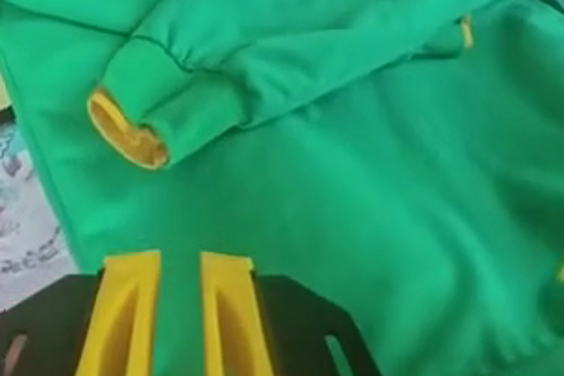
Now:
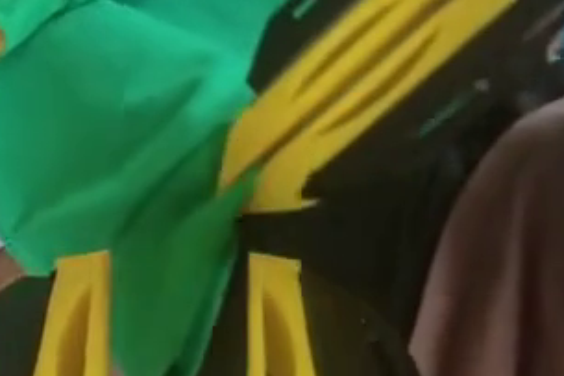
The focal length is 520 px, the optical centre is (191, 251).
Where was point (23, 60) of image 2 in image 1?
[187, 175]
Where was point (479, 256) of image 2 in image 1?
out of view
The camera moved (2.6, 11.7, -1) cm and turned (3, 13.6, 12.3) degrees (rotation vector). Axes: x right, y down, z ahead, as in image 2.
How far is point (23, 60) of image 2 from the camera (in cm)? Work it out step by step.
Match in image 1: (187, 175)
Lens distortion: too large to triangulate
Estimated depth ≈ 35.0 cm
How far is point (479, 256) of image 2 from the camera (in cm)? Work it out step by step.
Match in image 1: out of view, so can't triangulate
Estimated depth ≈ 20.7 cm
